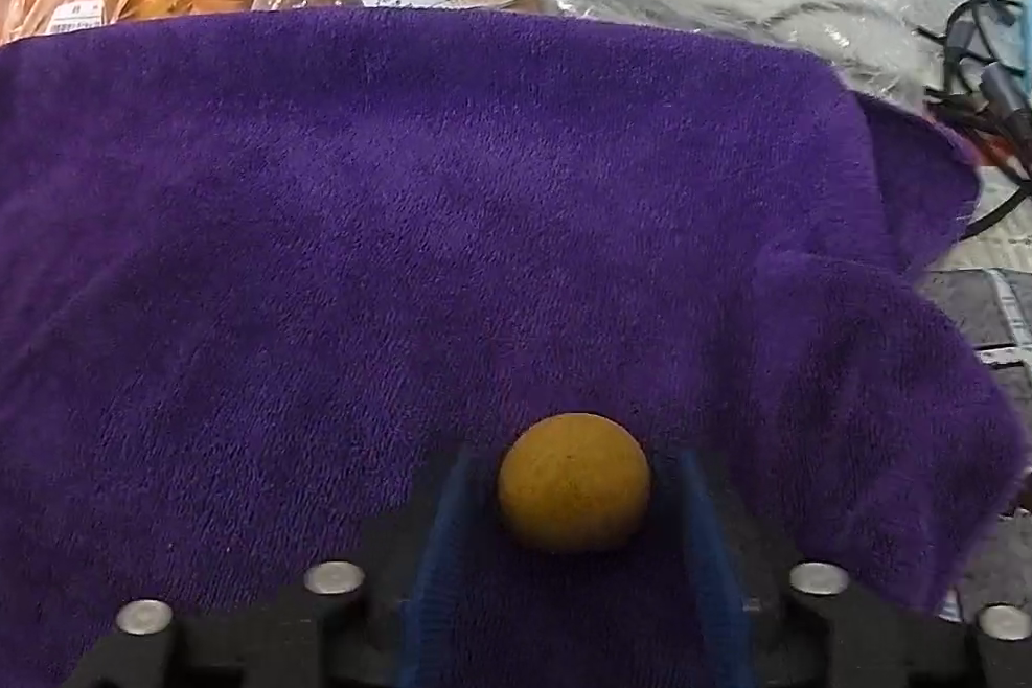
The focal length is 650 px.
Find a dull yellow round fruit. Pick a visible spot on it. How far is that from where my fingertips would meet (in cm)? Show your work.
Where the fingertips would meet: pixel (580, 470), depth ~ 12.9 cm
Dull yellow round fruit: pixel (576, 483), depth ~ 10.7 cm
Ahead = object depth - fingertip depth = 10.7 - 12.9 = -2.2 cm
Right of the fingertips ~ -0.1 cm
Down from the fingertips ~ -0.4 cm
Straight-line distance = sqrt(ahead**2 + right**2 + down**2) = sqrt((-2.2)**2 + (-0.1)**2 + (-0.4)**2) = 2.2 cm
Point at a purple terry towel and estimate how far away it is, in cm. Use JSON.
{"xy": [353, 230], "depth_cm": 16.5}
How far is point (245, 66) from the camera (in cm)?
18.5
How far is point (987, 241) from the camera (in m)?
0.173
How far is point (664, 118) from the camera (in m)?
0.172
